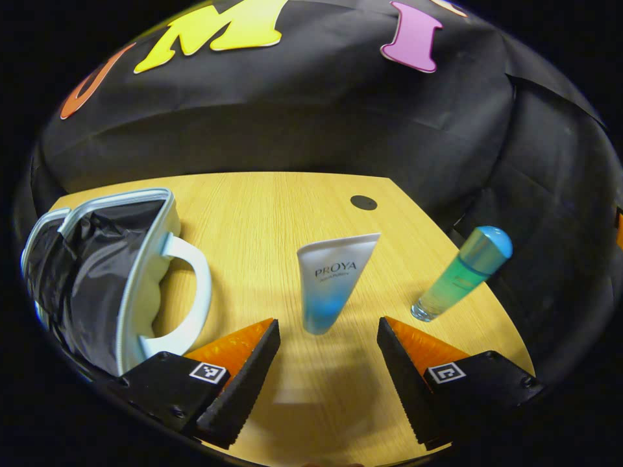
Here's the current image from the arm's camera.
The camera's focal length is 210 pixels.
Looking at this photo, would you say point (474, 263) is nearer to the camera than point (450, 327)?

yep

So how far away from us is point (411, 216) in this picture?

14.0 in

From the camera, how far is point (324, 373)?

5.7 in

